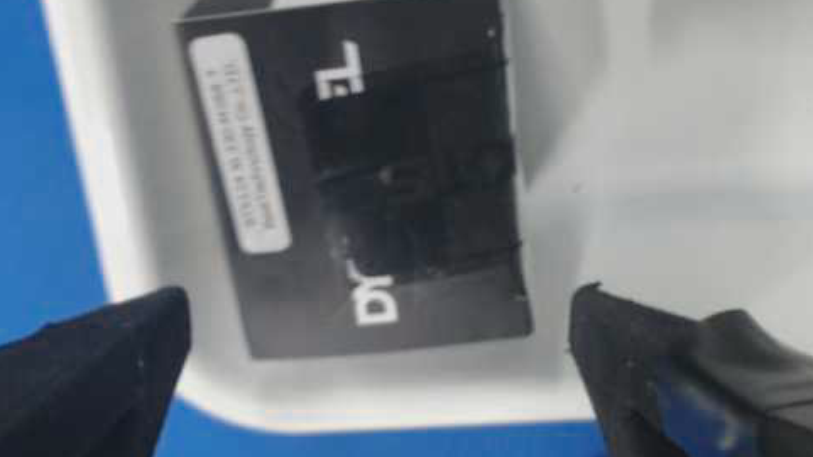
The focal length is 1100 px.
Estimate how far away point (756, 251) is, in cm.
22.7
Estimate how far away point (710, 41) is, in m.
0.208
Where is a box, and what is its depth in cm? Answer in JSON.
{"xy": [374, 148], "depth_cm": 16.1}
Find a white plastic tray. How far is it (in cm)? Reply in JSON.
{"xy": [712, 71], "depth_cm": 21.1}
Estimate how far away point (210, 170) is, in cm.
16.6
